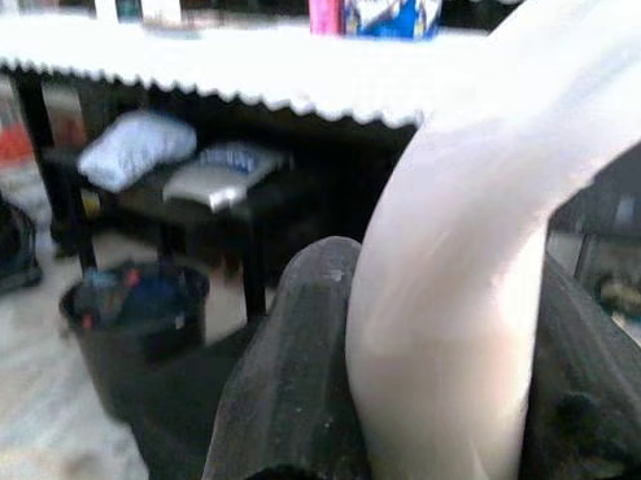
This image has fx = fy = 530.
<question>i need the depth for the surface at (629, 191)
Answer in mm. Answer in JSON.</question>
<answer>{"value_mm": 626}</answer>
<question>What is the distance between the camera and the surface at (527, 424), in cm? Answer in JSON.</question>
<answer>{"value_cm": 6.0}</answer>
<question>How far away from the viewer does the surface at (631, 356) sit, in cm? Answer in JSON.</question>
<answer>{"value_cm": 6.3}</answer>
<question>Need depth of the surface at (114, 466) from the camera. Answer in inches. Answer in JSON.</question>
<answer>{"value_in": 37.6}</answer>
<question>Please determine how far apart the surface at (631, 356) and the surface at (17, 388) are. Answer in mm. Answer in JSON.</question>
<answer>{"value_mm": 1302}</answer>
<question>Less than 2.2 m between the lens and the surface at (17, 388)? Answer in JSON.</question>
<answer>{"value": true}</answer>
